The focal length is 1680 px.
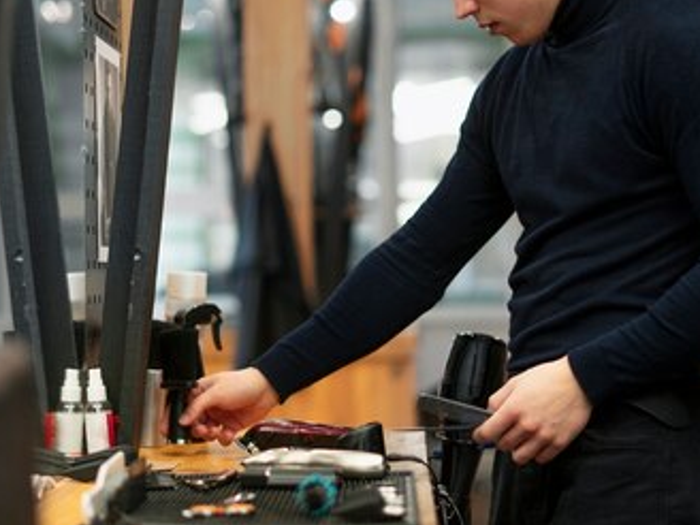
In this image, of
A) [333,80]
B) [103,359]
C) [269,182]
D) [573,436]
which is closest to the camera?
[573,436]

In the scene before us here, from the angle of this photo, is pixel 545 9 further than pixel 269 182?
No

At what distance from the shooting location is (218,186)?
407 inches

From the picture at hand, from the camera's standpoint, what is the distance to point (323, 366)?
2.13 m

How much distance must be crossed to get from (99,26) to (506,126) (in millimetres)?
594

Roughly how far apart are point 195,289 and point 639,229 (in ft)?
2.74

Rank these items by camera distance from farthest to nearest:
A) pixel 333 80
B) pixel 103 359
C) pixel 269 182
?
1. pixel 333 80
2. pixel 269 182
3. pixel 103 359

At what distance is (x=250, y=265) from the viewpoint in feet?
20.5

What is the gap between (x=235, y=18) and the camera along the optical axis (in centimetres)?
699

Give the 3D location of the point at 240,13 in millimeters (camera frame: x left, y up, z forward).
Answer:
(460, 1040, 6983)

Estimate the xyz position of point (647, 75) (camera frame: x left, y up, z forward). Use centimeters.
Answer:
(-32, 20, 179)

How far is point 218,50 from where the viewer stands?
6.98 metres

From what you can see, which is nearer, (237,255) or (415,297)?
(415,297)

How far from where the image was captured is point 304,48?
6.49 m

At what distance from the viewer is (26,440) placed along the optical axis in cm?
90

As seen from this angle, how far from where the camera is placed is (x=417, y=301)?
220 centimetres

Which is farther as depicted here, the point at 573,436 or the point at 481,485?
the point at 481,485

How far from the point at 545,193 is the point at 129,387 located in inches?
23.0

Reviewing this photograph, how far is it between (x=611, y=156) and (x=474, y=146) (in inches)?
13.0

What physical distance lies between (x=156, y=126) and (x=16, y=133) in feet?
0.60

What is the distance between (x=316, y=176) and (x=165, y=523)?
564cm

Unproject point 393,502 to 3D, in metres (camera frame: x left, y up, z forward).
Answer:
(-0.04, -0.22, 1.52)

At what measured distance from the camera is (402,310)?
86.7 inches
